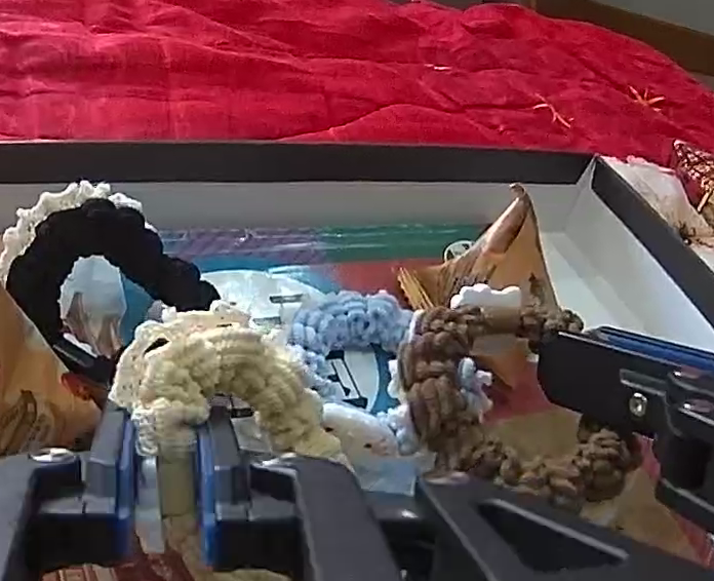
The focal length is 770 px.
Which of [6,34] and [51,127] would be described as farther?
[6,34]

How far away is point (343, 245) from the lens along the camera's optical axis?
0.27 meters

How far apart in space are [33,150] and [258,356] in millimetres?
114

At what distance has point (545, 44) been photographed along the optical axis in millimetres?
545

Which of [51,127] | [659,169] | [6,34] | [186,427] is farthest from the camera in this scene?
[659,169]

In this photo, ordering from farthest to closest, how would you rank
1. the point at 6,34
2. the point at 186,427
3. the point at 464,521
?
the point at 6,34, the point at 186,427, the point at 464,521

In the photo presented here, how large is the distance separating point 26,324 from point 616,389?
0.14m

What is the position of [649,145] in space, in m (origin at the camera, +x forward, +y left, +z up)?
(0.445, -0.186, 0.084)

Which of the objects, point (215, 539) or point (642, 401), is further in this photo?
point (642, 401)

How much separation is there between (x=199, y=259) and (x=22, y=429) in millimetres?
103

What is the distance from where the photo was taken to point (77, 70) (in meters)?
0.34

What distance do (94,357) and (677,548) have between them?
0.18 m

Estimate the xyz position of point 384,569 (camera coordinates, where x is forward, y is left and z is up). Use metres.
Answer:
(0.077, -0.004, -0.029)

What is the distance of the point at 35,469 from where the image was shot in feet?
0.31

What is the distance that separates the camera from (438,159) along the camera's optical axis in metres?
0.29

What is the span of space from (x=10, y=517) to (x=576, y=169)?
28.9cm

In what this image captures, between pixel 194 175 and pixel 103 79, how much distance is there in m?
0.13

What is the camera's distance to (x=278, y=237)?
0.873 ft

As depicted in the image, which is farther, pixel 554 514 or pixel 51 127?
pixel 51 127

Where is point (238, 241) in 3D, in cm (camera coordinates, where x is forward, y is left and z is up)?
(25.8, 4.0, 1.7)

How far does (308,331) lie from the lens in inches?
8.93

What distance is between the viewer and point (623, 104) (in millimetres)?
479

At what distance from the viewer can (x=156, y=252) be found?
208 mm
